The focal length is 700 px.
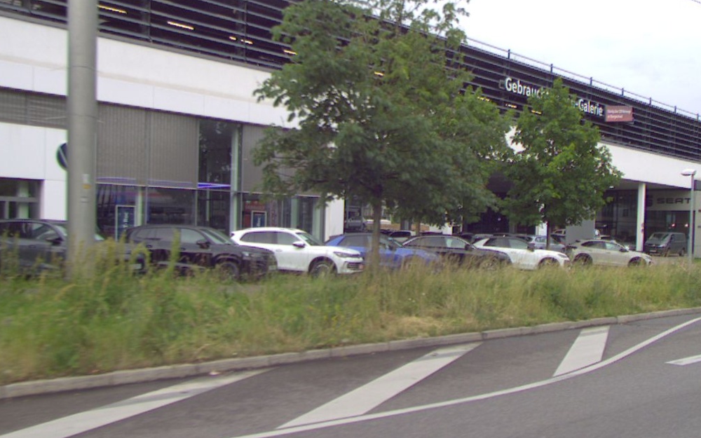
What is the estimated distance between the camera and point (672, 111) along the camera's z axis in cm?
6408

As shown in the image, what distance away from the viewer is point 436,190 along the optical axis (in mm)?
13096

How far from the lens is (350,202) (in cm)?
1318

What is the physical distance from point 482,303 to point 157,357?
24.9ft

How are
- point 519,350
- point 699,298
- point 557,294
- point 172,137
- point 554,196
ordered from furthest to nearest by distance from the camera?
point 554,196 → point 172,137 → point 699,298 → point 557,294 → point 519,350

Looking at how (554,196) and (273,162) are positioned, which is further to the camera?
(554,196)

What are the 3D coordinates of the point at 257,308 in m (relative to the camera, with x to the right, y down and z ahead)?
(-1.48, 1.36, 10.95)

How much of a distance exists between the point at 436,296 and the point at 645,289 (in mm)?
7076

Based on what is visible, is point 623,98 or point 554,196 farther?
point 623,98

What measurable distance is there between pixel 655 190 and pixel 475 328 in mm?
64683

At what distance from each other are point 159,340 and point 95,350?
93cm

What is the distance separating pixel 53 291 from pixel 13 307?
127 cm

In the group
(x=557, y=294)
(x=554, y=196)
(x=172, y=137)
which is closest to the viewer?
(x=557, y=294)

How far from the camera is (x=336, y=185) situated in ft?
44.9

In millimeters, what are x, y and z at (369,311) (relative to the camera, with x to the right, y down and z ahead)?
(302, 1460, 11385)

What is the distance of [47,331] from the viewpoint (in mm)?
7772

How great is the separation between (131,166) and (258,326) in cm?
1960

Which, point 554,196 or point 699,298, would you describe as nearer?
point 699,298

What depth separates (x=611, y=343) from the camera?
11604mm

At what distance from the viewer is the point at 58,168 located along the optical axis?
25.0 m

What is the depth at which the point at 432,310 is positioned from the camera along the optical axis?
12.9 m

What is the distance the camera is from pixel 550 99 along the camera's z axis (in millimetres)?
33736

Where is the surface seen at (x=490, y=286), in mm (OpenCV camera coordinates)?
(3216, 1506, 16144)
